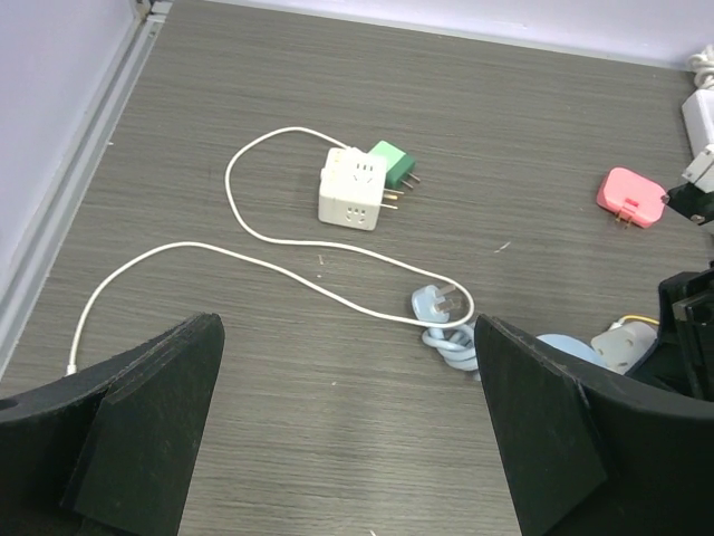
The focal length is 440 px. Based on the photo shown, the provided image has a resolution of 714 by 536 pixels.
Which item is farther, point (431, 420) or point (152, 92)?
point (152, 92)

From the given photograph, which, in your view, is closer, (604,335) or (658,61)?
(604,335)

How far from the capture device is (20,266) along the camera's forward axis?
415mm

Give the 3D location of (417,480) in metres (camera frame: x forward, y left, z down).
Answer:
(0.345, -0.047, 0.166)

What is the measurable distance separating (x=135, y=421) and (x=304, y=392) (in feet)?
0.94

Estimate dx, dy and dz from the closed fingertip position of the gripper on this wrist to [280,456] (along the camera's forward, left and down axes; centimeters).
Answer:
(19.4, 5.8, 12.8)

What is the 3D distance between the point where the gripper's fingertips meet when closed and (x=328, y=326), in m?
0.25

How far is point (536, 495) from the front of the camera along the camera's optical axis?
0.327ft

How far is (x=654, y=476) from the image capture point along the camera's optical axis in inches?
2.40

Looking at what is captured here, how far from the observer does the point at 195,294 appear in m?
0.40

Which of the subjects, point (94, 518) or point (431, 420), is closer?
point (94, 518)

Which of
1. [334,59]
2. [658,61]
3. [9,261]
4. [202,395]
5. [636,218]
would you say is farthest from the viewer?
[658,61]

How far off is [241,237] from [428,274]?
7.30 inches

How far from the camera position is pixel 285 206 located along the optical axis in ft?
1.46

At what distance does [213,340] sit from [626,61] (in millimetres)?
699

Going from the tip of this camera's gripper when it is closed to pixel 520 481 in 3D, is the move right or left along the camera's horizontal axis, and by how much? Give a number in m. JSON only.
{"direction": "right", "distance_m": 0.044}

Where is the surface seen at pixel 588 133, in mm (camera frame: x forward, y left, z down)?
(532, -283, -168)

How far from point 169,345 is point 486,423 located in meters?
0.32

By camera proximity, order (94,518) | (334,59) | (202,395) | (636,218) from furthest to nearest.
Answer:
(334,59) → (636,218) → (202,395) → (94,518)

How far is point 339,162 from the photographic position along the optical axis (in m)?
0.41

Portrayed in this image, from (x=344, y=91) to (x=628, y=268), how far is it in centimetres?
37.5

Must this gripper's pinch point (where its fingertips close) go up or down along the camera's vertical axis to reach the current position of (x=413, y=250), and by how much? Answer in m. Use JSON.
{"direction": "up", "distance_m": 0.038}

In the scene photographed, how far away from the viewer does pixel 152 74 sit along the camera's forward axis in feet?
1.68

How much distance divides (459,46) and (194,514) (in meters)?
0.60

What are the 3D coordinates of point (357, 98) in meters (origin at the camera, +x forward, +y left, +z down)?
(0.523, 0.001, -0.205)

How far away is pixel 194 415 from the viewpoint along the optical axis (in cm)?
12.3

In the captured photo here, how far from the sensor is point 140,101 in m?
0.49
